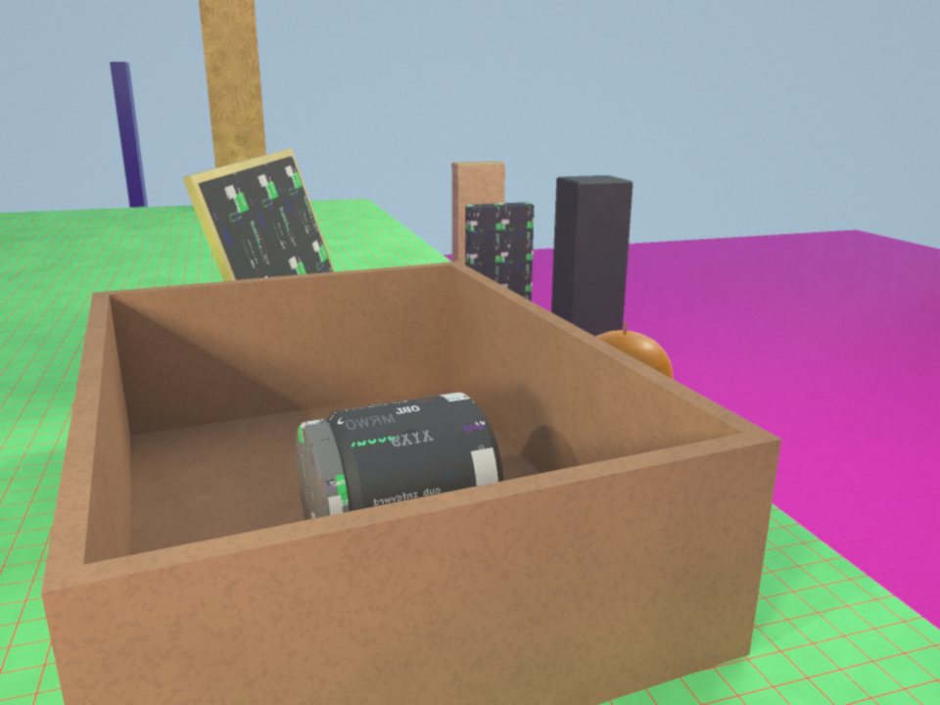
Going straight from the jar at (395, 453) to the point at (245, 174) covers 518 millimetres.
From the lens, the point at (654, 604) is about 356 millimetres away.
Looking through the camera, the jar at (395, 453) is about 420 millimetres away.
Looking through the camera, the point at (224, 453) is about 597 millimetres away.
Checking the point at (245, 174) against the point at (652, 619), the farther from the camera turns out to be the point at (245, 174).
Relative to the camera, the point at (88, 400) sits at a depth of 394 millimetres.
